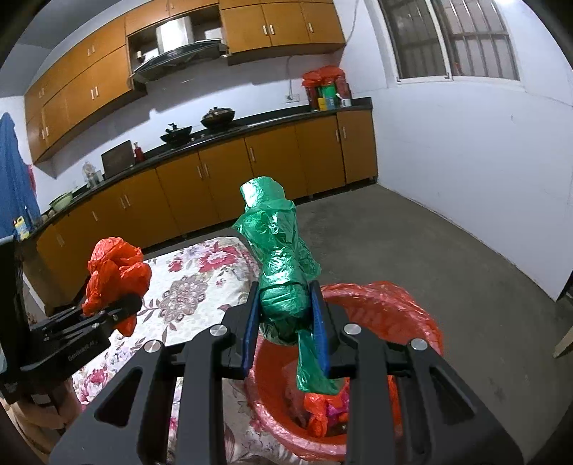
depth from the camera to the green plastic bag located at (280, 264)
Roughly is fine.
0.1 metres
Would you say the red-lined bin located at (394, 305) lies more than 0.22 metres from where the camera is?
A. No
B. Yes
B.
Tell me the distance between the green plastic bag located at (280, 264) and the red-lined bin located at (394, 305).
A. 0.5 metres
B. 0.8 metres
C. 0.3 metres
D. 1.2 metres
C.
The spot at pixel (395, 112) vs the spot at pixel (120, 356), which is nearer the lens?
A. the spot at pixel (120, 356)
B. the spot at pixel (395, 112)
A.
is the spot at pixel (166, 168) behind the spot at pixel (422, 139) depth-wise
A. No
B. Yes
B.
